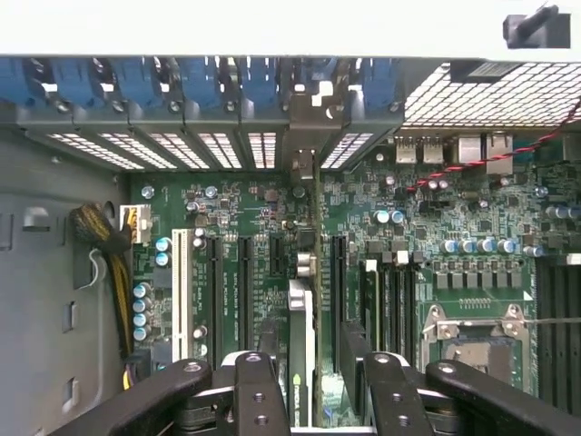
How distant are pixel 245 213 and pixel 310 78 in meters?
0.126

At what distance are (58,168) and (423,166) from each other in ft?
0.706

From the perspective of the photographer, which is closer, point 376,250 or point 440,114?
point 440,114

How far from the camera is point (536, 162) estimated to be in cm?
24.9

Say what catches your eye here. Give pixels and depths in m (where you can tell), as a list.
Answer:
- green motherboard [408, 204]: 0.245 m
- gpu [301, 355]

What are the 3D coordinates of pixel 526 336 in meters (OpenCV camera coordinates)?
(0.163, 0.079, 0.244)

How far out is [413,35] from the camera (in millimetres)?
93

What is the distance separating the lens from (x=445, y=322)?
23.9 cm

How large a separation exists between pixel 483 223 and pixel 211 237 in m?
0.186

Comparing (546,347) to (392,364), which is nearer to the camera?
(392,364)

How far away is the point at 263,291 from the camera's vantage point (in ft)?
0.782

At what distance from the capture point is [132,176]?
23.8cm

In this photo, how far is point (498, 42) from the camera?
0.095 m

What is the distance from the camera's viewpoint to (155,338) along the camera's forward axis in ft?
0.765

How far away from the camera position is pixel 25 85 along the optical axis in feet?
0.384

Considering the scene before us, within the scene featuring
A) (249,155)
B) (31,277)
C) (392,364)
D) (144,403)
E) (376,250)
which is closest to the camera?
(144,403)

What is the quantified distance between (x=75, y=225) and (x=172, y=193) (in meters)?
0.077

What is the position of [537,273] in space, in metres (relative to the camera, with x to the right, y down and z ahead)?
(0.173, 0.036, 0.246)
